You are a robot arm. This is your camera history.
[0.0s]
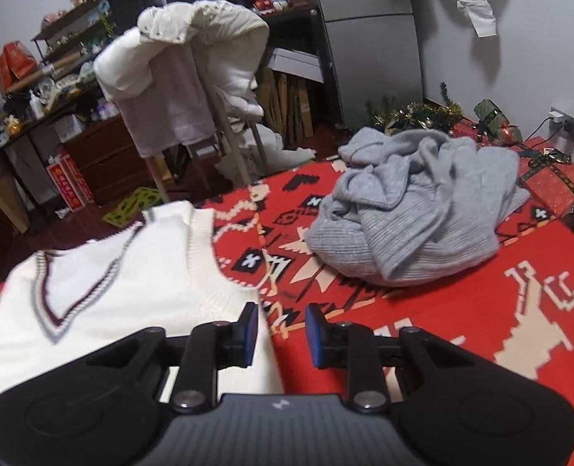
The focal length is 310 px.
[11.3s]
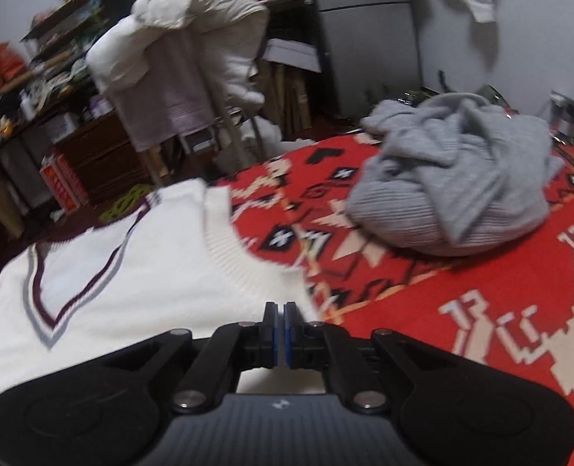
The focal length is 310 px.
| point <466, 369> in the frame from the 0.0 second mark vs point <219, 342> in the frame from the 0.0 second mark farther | point <219, 342> in the frame from the 0.0 second mark |
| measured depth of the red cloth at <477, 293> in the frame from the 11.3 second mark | 158 mm |
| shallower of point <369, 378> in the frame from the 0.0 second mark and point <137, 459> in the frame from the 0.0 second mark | point <137, 459> in the frame from the 0.0 second mark |
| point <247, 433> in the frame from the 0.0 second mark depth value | 45 mm |
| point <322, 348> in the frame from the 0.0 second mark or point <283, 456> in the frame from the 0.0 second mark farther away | point <322, 348> in the frame from the 0.0 second mark |
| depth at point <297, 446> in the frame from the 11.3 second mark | 43 mm |
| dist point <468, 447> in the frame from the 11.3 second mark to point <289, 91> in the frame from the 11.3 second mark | 1431 mm |
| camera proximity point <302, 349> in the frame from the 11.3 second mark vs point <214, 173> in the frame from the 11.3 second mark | point <302, 349> in the frame from the 11.3 second mark |
